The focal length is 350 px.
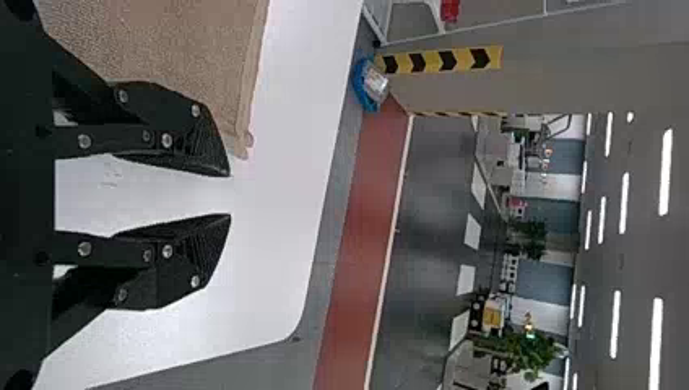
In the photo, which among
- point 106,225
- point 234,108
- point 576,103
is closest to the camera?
point 106,225

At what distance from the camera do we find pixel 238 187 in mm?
351

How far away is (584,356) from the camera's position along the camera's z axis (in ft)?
30.589

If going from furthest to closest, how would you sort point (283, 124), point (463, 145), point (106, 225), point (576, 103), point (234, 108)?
point (463, 145) > point (576, 103) > point (283, 124) > point (234, 108) > point (106, 225)

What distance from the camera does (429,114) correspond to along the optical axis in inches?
116.25

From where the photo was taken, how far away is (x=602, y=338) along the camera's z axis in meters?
7.715

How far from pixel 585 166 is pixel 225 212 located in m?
15.310

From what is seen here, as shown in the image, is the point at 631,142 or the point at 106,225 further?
the point at 631,142

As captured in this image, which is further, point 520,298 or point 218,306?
point 520,298

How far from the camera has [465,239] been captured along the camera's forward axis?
6.586 meters

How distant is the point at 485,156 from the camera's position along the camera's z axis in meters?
6.551

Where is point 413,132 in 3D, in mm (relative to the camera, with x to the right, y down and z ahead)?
(600, -576, 3327)

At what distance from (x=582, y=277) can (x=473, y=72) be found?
11.621 metres

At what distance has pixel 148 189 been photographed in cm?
27.2

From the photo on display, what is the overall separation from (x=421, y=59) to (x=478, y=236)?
6.491 m

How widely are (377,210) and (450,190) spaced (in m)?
2.619

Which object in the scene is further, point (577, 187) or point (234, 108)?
point (577, 187)

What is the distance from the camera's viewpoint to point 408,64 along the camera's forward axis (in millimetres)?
2272

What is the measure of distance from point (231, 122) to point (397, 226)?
9.628ft

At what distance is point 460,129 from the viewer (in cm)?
525.9

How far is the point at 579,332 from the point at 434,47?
11572 millimetres

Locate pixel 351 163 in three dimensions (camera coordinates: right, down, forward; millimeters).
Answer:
(13, -195, 2283)

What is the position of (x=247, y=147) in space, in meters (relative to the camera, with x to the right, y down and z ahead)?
(-0.095, -0.043, 0.328)
